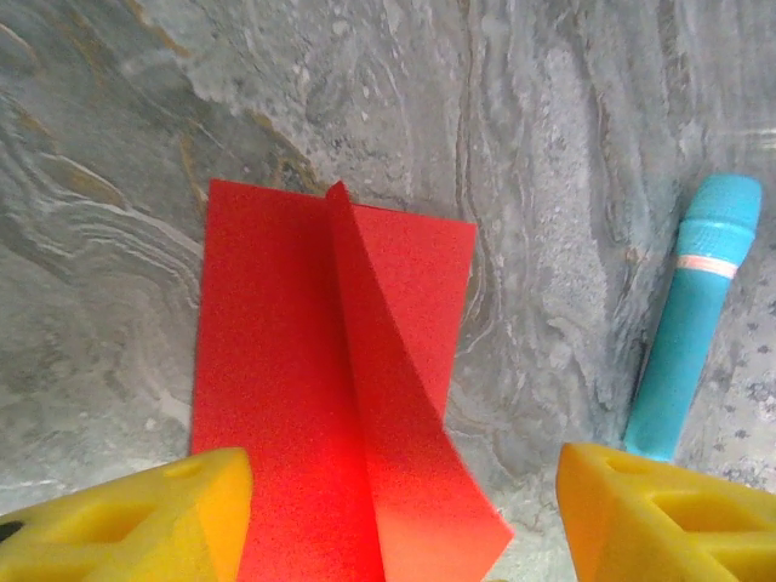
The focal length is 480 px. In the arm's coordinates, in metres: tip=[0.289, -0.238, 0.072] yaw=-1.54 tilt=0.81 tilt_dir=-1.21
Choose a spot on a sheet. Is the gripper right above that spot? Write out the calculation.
Sheet: pixel (279, 364)
Going straight down, the gripper lands at: (260, 390)
Offset right in the image ≈ 0.006 m
Offset up in the image ≈ 0.006 m
Image right, in the arm's axes = (cos(yaw), sin(yaw)) = (cos(-1.54), sin(-1.54)) = (0.031, -1.000)
Image up, in the arm's axes = (-sin(yaw), cos(yaw)) = (1.000, 0.031)
Move = offset right × image right + offset up × image up = 0.006 × (0.031, -1.000) + 0.006 × (1.000, 0.031) = (0.006, -0.006) m
Goal = tip + move = (0.289, -0.238) + (0.006, -0.006) = (0.295, -0.244) m
Length of the move = √(0.006² + (-0.006)²) = 0.008 m
Lined up (within 0.02 m)? 0.008 < 0.02, so yes
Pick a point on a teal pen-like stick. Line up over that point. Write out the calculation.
Teal pen-like stick: pixel (697, 315)
Going straight down, the gripper lands at: (260, 390)
Offset right in the image ≈ 0.302 m
Offset up in the image ≈ -0.030 m, ignoring height (the point only appears above the landing spot because of the viewpoint)
Image right, in the arm's axes = (cos(yaw), sin(yaw)) = (cos(-1.54), sin(-1.54)) = (0.031, -1.000)
Image up, in the arm's axes = (-sin(yaw), cos(yaw)) = (1.000, 0.031)
Move = offset right × image right + offset up × image up = 0.302 × (0.031, -1.000) + (-0.030) × (1.000, 0.031) = (-0.021, -0.303) m
Goal = tip + move = (0.289, -0.238) + (-0.021, -0.303) = (0.268, -0.541) m
Length of the move = √((-0.021)² + (-0.303)²) = 0.304 m
Lined up to begin with (within 0.02 m)? 0.304 ≥ 0.02, so no
